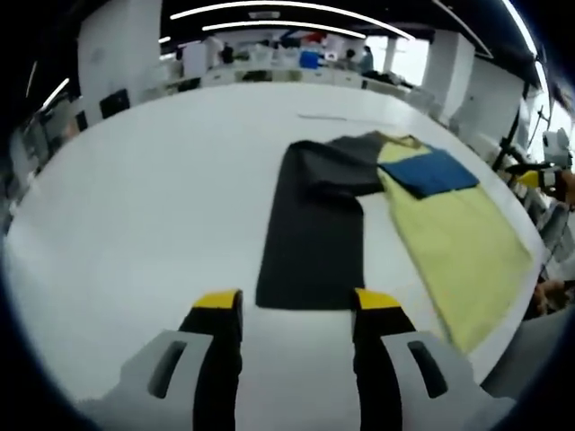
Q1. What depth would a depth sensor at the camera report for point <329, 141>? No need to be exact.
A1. around 32 centimetres

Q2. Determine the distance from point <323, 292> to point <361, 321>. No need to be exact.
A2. around 7 centimetres

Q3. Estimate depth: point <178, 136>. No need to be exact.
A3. around 35 centimetres

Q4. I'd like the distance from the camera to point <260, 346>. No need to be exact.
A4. around 11 centimetres

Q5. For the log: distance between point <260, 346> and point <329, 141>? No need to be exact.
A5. around 32 centimetres

